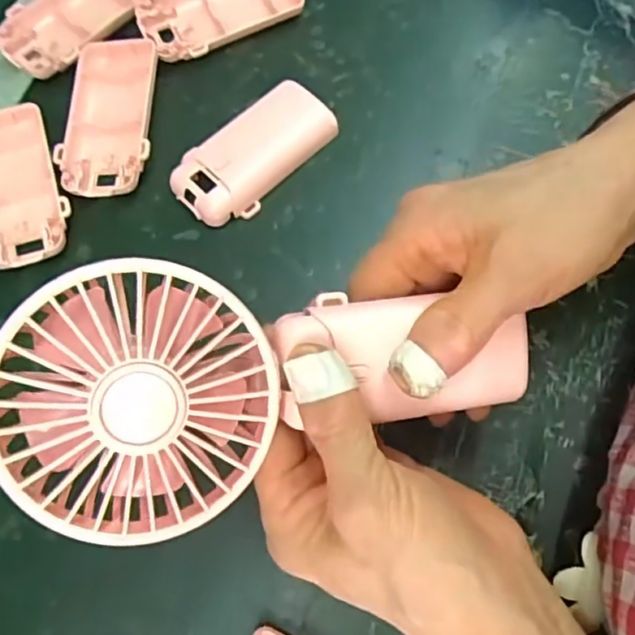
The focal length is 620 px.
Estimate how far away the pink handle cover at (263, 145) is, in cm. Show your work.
Opposite edges: (191, 212), (312, 94)
Physical size ≈ 9.3 cm
Size in pixels = √((312 - 191)² + (212 - 94)²) = 169 px
Depth = focal length · physical size / size in pixels = 620 · 9.3 / 169 = 34.1 cm
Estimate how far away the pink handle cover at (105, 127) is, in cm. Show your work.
Opposite edges: (111, 40), (98, 197)
Physical size ≈ 8.8 cm
Size in pixels = √((111 - 98)² + (197 - 40)²) = 158 px
Depth = focal length · physical size / size in pixels = 620 · 8.8 / 158 = 34.5 cm
